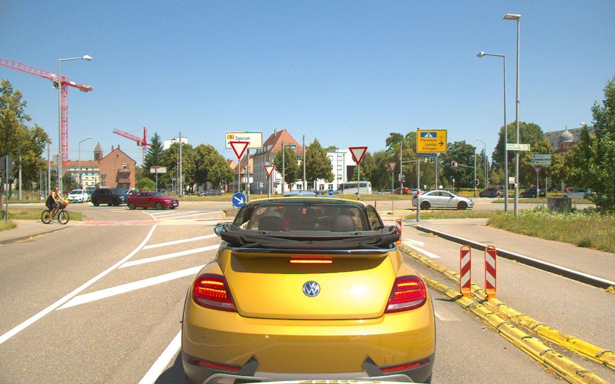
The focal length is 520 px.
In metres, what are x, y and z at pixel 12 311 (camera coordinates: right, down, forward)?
(-3.90, 1.52, 6.73)

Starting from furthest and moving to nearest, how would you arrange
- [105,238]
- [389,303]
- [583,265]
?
[105,238] → [583,265] → [389,303]

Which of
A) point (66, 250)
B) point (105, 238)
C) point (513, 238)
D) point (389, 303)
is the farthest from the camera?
point (105, 238)

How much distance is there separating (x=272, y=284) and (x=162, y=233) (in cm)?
1695

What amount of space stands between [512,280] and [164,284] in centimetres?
601

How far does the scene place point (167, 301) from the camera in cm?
707

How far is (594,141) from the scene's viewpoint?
25147 millimetres

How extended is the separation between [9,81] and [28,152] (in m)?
5.02

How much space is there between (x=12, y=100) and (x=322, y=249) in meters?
38.0

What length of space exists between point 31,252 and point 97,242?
261 cm

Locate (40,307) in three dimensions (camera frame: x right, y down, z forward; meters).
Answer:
(-3.64, 1.52, 6.93)

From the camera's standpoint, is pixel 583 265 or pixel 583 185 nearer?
pixel 583 265

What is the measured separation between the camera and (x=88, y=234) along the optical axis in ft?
65.5

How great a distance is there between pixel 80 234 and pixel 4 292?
41.5ft

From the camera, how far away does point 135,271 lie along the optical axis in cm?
1006

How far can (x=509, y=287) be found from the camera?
844 centimetres

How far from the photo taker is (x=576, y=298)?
755 cm

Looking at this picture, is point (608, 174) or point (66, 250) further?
point (608, 174)

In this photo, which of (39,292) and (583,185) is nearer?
(39,292)

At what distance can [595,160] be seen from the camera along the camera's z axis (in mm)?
24105

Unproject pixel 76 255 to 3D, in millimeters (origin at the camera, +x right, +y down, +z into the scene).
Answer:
(-6003, 1603, 13131)

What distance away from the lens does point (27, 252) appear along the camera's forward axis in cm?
1395

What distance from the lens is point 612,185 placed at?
24431mm
